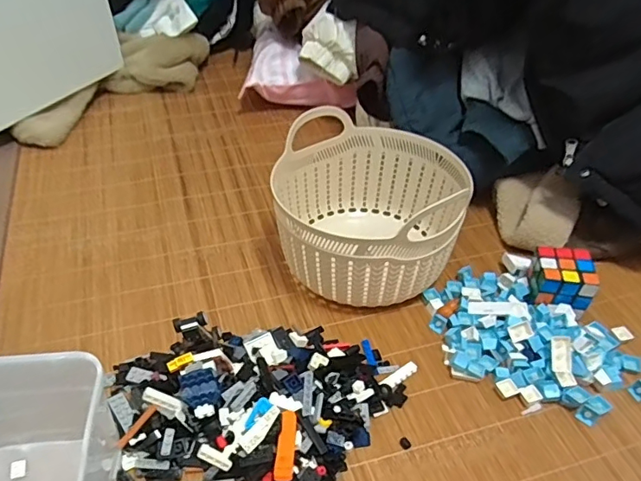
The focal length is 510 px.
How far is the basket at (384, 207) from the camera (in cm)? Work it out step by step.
Opposite edges: (269, 176), (457, 242)
Actual size ≈ 24.1 cm
Size in the image = √((457 - 269)² + (242 - 176)²) = 199 px
Distance = focal length · actual size / size in the image = 510 · 24.1 / 199 = 61.8 cm
